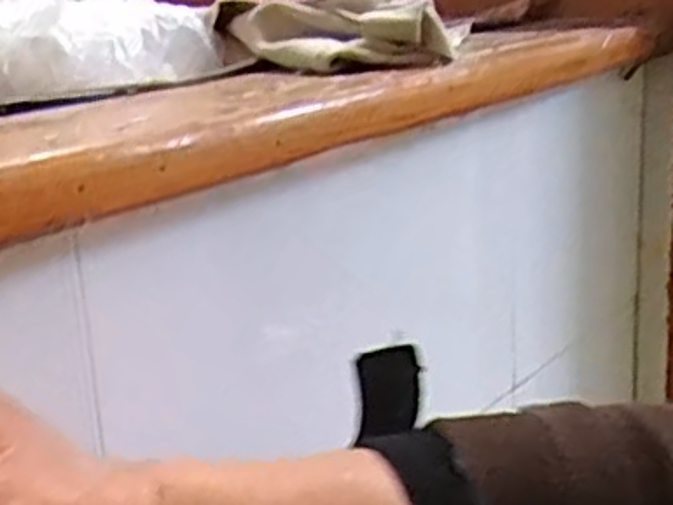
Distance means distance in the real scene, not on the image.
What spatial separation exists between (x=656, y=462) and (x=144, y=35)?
299 mm

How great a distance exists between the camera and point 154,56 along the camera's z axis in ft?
1.511

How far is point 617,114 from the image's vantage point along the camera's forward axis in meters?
0.689

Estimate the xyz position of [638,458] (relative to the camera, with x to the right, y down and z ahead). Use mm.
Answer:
(78, 54, 266)

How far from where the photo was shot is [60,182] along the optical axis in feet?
0.843

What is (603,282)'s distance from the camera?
2.363 feet

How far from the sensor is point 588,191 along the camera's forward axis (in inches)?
27.32

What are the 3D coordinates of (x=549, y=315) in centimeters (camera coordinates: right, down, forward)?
(15.3, 4.6, 73.5)

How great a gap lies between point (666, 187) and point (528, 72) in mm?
261

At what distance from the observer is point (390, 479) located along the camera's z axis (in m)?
0.263

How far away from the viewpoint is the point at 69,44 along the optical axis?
428 mm

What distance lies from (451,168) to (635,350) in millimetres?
194

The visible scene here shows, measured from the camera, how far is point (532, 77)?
491 millimetres

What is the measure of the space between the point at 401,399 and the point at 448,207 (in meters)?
0.430

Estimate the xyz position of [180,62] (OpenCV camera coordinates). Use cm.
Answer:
(-7.8, -9.5, 49.5)

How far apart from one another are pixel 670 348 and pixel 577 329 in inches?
2.76

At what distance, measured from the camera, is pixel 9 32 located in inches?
16.87

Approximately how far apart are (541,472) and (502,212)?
45.7 cm
